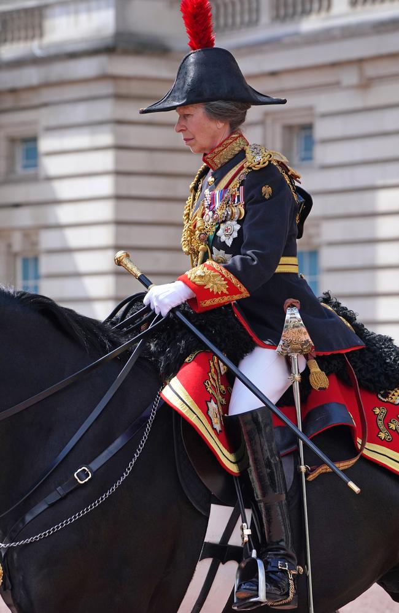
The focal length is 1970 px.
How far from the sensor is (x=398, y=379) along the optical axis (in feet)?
30.4

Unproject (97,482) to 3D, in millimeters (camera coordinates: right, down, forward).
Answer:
(-393, 679, 7594)

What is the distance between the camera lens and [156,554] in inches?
304

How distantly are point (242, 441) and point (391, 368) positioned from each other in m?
1.26

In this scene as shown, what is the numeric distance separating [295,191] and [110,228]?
2817cm

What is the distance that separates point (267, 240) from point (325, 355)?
35.0 inches

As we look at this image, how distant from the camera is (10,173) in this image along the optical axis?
1592 inches

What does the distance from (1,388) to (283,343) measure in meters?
1.29

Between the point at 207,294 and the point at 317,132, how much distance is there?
27323mm

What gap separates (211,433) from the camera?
7.85 m

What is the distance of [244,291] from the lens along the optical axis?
26.4ft

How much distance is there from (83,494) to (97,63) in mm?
29947

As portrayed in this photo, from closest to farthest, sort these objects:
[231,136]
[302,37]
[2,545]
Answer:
[2,545] < [231,136] < [302,37]

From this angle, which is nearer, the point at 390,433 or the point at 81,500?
the point at 81,500

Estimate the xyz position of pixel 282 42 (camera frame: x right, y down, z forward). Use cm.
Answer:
(147, -470, 3509)

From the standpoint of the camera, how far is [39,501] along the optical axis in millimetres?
7441

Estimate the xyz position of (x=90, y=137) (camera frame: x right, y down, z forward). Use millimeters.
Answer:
(-2070, -3224, 37500)

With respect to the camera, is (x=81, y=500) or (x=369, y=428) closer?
(x=81, y=500)

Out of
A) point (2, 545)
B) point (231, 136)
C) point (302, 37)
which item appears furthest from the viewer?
point (302, 37)

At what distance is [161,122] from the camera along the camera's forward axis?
37.6 m

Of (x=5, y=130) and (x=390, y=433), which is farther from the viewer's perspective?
(x=5, y=130)

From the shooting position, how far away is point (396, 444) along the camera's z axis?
9.05 meters

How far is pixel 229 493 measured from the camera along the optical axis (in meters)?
8.05
